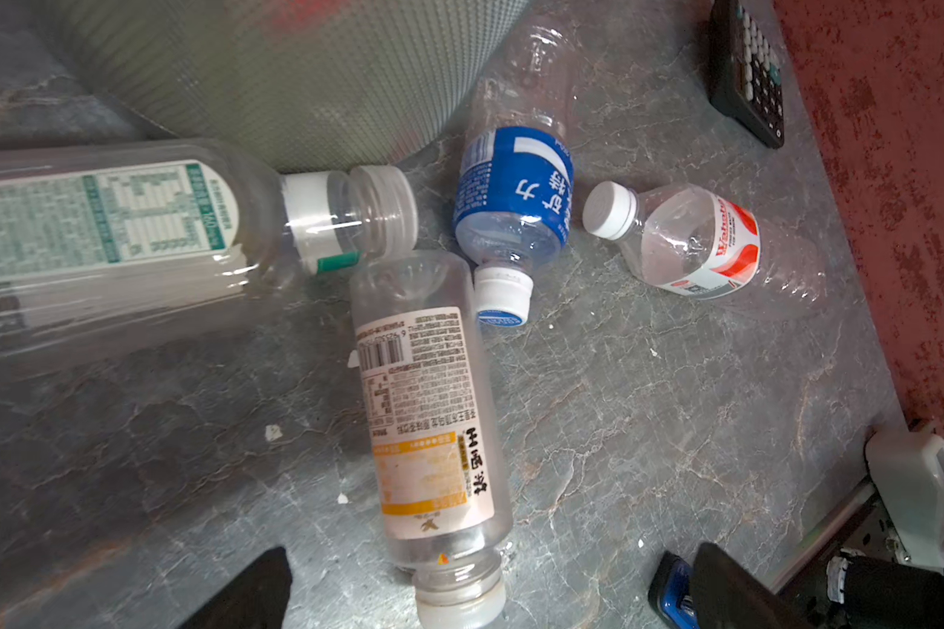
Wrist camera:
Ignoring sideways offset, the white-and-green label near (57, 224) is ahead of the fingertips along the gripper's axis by six centimetres.
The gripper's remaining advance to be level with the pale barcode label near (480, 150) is seventeen centimetres.
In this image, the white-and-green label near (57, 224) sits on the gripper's left.
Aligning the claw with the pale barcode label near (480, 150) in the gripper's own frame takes zero centimetres left and seven centimetres up.
